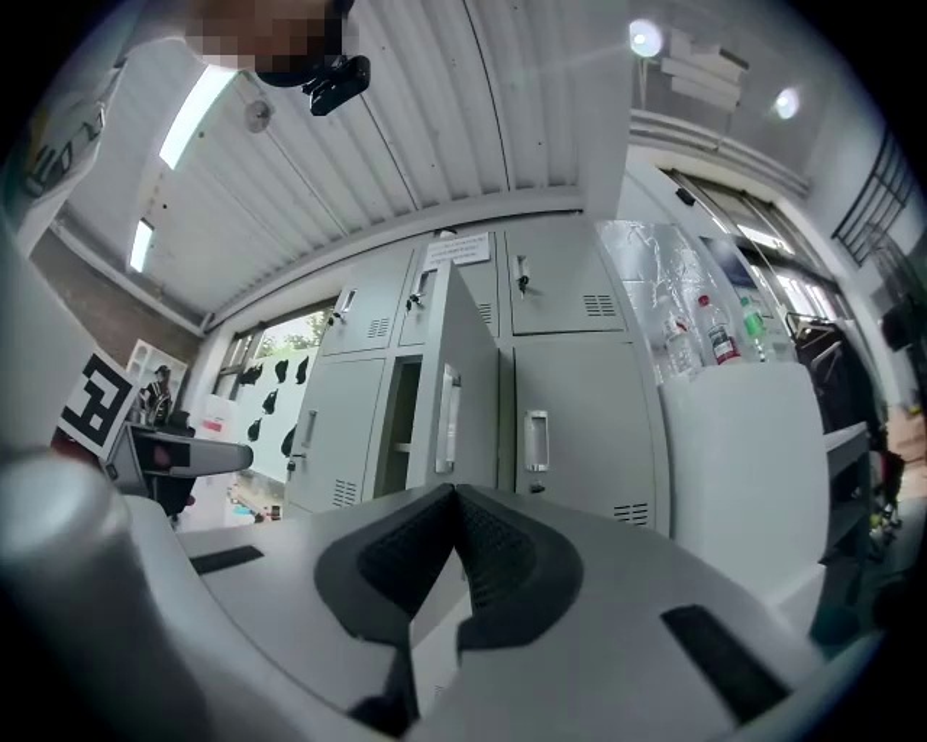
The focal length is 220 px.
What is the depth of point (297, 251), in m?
1.739
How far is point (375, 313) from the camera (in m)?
0.631
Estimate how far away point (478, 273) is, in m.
0.578
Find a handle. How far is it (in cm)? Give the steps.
Location: (536, 418)
Endpoints: (537, 410), (537, 471)
Size in the image = 471 − 410 = 61 px
Real size ≈ 11.0 cm
Distance = focal length × real size ÷ size in the image = 220 × 11.0 ÷ 61 = 39.7 cm
